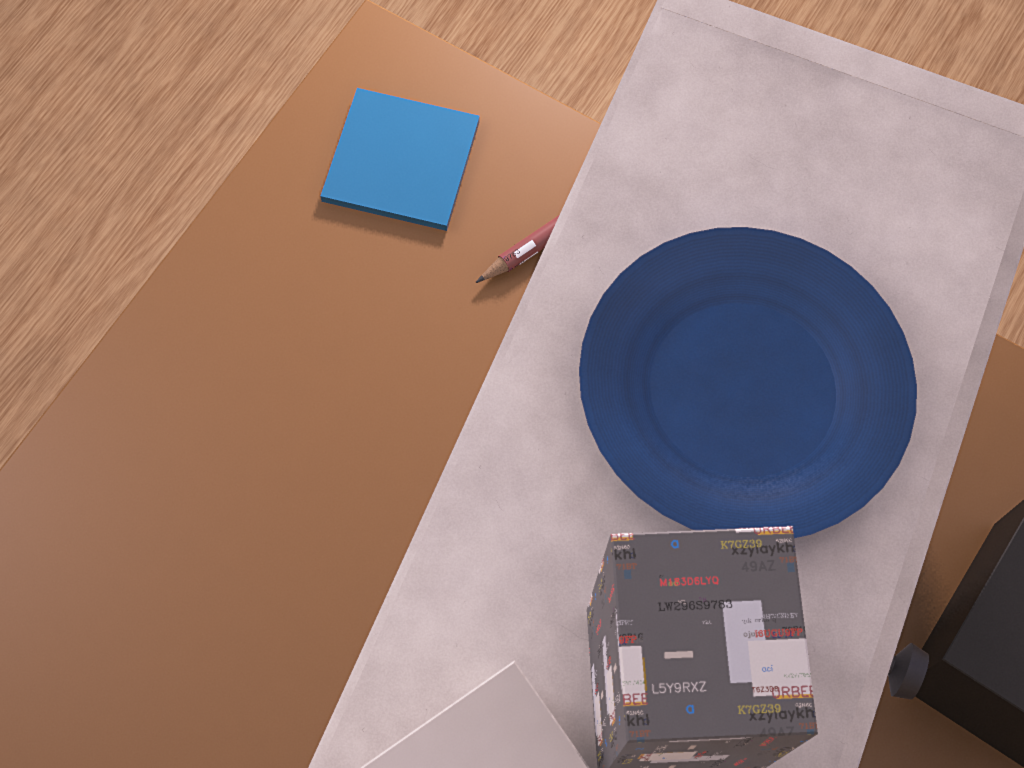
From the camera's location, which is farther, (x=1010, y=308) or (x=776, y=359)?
(x=1010, y=308)

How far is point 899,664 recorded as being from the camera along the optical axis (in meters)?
0.71

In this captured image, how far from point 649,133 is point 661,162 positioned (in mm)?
17

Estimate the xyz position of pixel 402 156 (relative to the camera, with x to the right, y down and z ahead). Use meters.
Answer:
(-0.082, -0.171, 1.097)

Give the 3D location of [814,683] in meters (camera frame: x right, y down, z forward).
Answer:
(0.128, 0.127, 0.621)

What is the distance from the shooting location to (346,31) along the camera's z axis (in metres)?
1.15

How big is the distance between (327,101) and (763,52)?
1.553ft

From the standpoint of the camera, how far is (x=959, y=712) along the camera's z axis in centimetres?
93.9

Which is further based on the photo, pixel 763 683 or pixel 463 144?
pixel 463 144

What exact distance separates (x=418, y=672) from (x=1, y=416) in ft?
4.25

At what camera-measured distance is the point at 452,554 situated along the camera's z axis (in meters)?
0.64

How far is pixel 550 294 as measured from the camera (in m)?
0.69

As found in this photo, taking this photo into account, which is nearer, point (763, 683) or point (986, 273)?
point (763, 683)

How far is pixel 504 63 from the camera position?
197.5 centimetres

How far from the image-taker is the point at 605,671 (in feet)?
1.82

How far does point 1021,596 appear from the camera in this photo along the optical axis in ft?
2.94

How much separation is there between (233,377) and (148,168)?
0.95 metres
